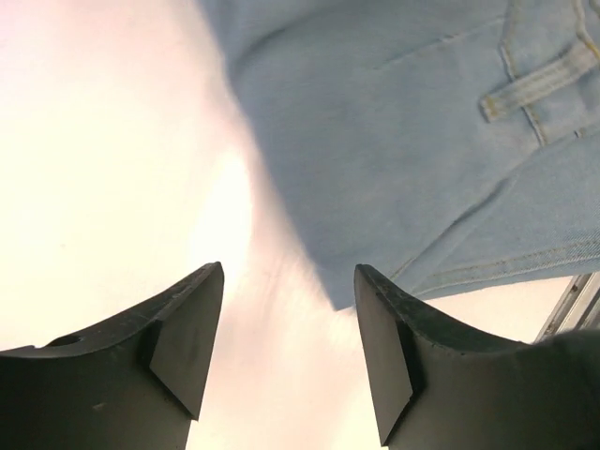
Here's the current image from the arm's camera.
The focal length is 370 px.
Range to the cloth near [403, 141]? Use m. Approx. 0.217 m
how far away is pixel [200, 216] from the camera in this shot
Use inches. Approx. 8.9 in
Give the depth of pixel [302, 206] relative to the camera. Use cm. Approx. 22.5 cm
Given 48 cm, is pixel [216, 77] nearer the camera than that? Yes
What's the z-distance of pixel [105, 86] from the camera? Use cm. Approx. 20.8 cm
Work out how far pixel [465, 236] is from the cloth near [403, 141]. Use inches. Approx. 2.8 in
